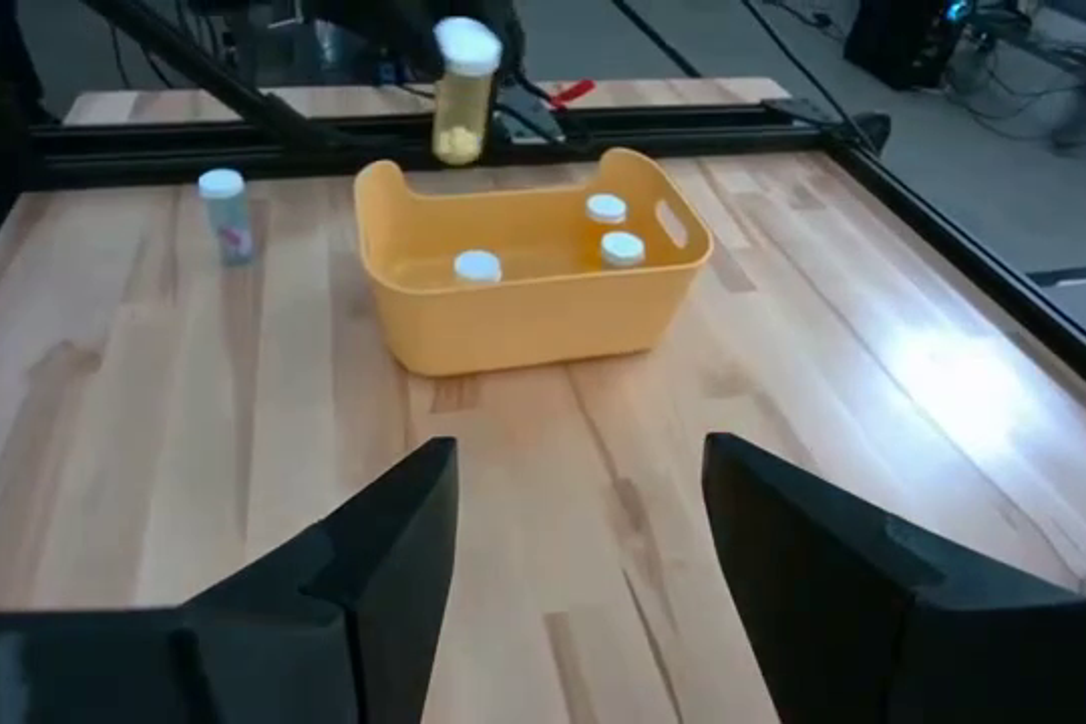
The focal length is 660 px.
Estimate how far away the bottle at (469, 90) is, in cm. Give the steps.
Physical span ≈ 2.2 cm
Edge pixels: (438, 90), (490, 91)
Span in pixels = √((490 − 438)² + (91 − 90)²) = 52 px
Distance = focal length × physical span ÷ span in pixels = 660 × 2.2 ÷ 52 = 27.9 cm
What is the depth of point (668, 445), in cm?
37.1
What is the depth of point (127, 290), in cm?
43.1
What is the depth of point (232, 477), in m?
0.334
